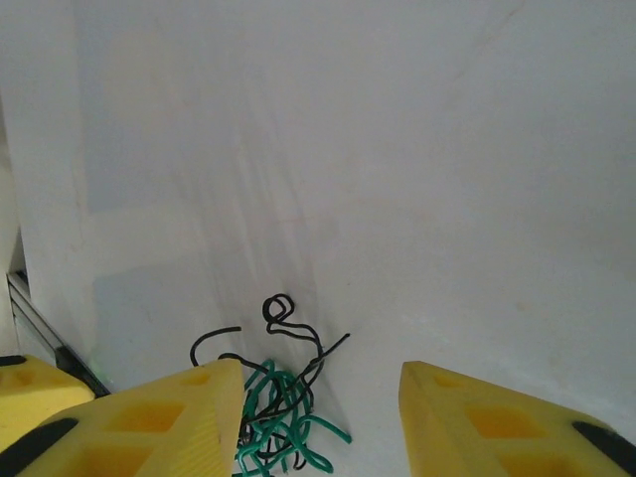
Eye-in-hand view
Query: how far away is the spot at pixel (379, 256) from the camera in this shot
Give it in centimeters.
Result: 16.0 cm
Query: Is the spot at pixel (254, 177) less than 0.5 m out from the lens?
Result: yes
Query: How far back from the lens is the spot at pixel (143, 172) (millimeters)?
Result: 271 mm
